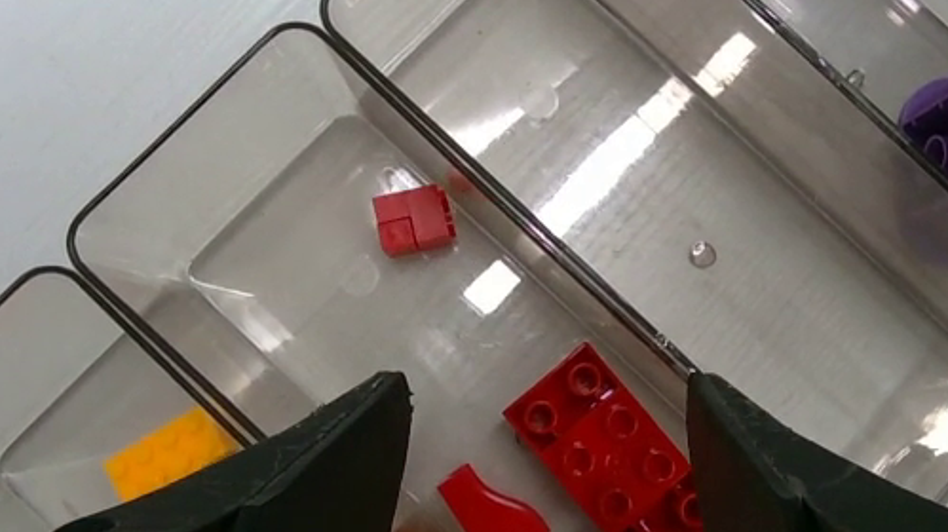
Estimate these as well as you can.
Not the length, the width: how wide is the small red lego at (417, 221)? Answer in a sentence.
To fit around the small red lego at (417, 221), the fingers should spread 2.1cm.

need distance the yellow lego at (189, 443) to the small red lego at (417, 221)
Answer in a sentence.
The vector from the yellow lego at (189, 443) to the small red lego at (417, 221) has a length of 9.2cm.

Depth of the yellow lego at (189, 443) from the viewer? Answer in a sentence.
Measured from the camera, the yellow lego at (189, 443) is 21.3cm away.

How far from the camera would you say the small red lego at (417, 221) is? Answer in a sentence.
The camera sees the small red lego at (417, 221) at a depth of 21.6cm.

